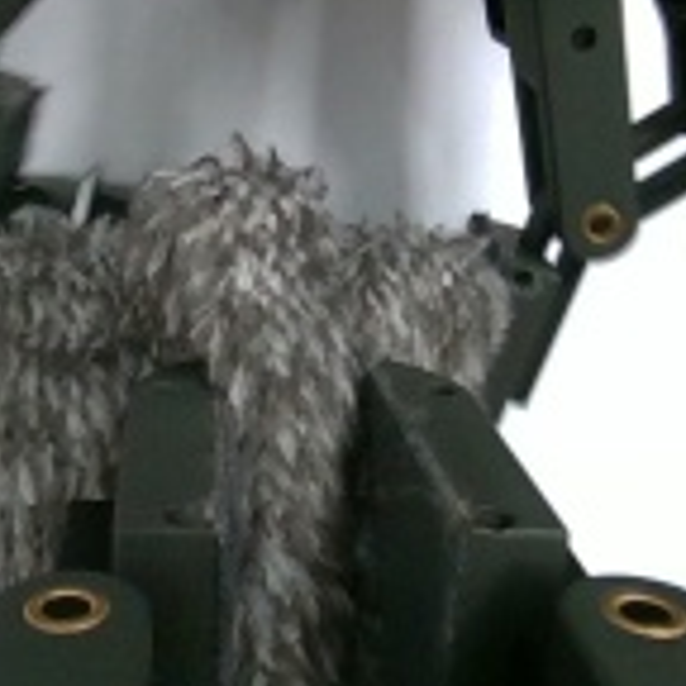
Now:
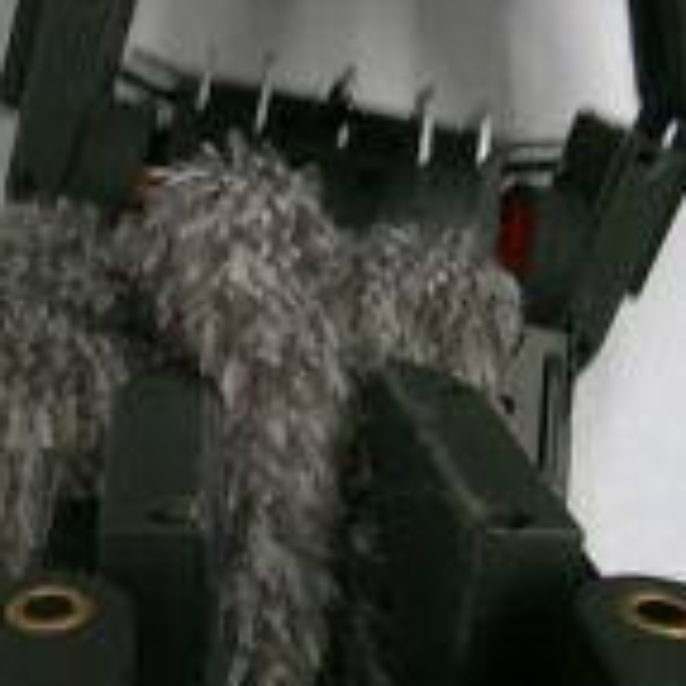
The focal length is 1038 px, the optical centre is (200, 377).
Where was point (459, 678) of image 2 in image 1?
on the gripper
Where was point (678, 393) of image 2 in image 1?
[568, 482]
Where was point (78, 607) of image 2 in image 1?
on the gripper
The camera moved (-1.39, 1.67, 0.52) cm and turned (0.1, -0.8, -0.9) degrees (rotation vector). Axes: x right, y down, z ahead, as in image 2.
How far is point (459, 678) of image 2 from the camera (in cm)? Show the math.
In image 1: it moves with the camera, so can't triangulate
Estimated depth ≈ 7.5 cm
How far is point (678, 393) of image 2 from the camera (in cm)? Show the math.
In image 1: (568, 482)
Lens distortion: small
With the camera's turn undone = (568, 482) rotated by (-0.1, 0.8, 0.9) degrees = (583, 490)
Disparity in y = 490 − 393 = 97 px
Pixels from centre = 490 − 377 = 113 px
Depth = (focal length × move down − pixels from centre × move ahead) ÷ disparity = (1038 × 1.67 − 113 × 0.52) ÷ 97 = (1733.46 − 58.76) ÷ 97 = 1674.7 ÷ 97 = 17.3 cm
